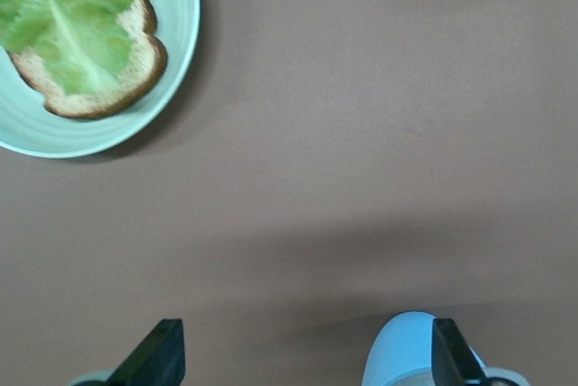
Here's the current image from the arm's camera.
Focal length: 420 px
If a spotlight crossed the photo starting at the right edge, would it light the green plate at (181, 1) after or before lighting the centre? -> After.
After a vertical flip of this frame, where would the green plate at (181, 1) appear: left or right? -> Left.
